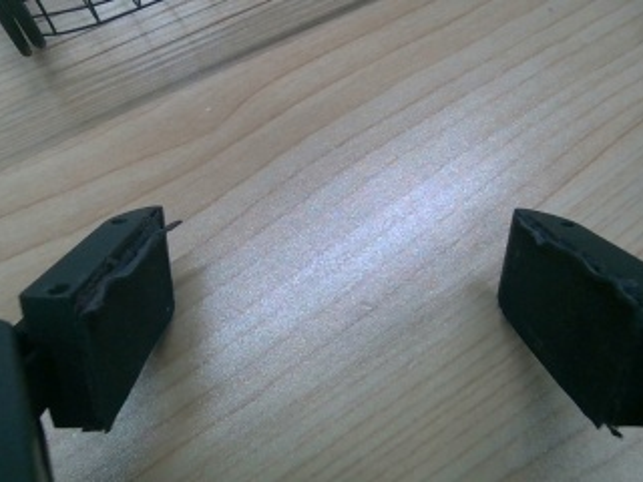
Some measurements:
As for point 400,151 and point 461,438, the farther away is point 400,151.
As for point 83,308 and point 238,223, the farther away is point 238,223.
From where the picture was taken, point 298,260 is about 4 inches away.
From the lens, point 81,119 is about 5 inches away.
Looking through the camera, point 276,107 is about 5 inches away.
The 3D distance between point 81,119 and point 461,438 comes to 5 inches.
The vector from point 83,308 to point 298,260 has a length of 2 inches.
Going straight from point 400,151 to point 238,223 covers 2 inches.
